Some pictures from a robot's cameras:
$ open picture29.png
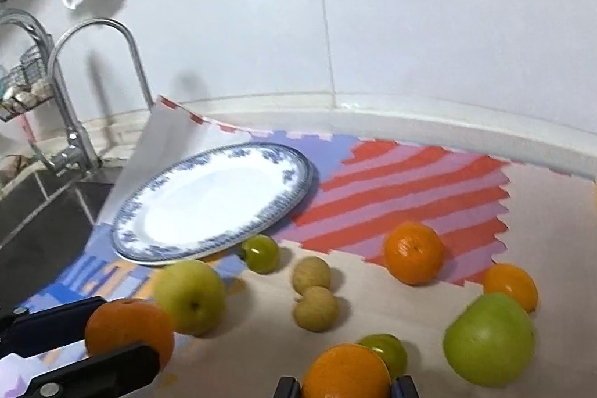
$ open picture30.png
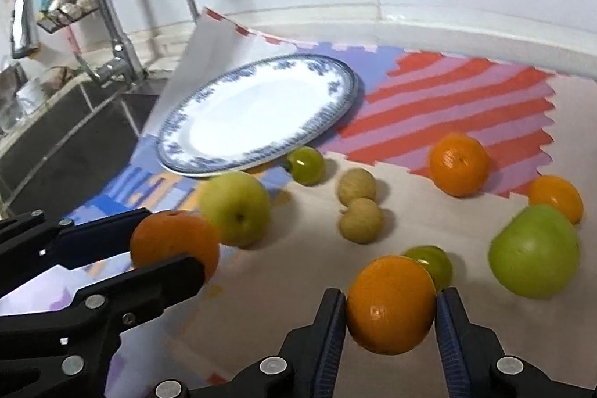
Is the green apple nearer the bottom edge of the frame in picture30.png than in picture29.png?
No.
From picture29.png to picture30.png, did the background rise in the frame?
Yes.
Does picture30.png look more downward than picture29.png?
Yes.
